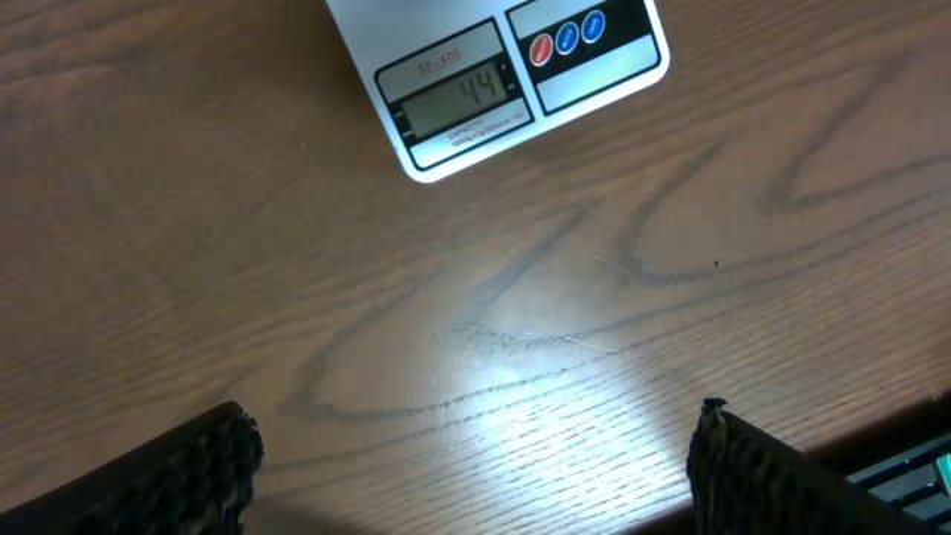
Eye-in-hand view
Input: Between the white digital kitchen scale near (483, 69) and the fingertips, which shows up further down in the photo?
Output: the fingertips
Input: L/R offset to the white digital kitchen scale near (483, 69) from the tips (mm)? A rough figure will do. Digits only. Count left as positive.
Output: -3
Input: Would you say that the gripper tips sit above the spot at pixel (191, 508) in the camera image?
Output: yes
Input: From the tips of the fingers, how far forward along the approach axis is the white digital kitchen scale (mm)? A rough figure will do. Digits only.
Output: 195
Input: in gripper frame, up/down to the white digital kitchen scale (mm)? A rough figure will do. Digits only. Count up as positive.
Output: 55
